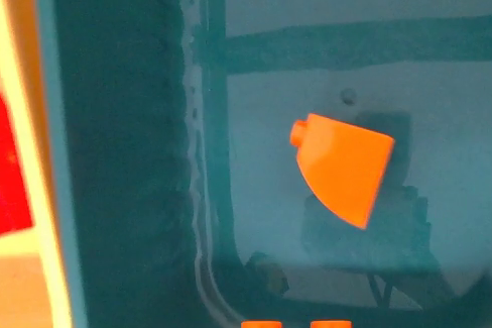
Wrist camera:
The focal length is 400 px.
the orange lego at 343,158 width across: 2.9 centimeters
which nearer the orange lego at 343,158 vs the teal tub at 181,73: the orange lego
